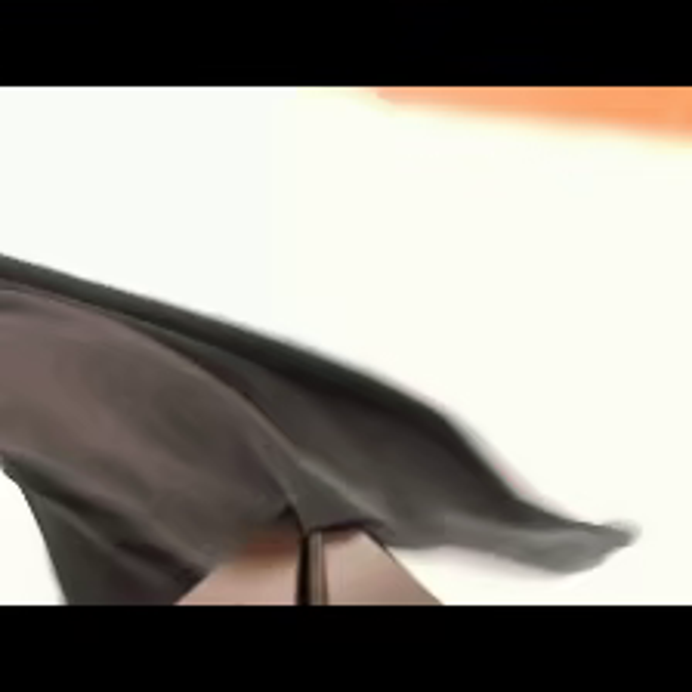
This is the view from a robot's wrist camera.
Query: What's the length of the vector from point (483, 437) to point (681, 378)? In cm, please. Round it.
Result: 14 centimeters or so.
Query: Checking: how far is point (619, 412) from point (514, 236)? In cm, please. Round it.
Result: Close to 16 centimeters.
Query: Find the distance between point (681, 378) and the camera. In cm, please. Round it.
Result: Approximately 51 centimeters.
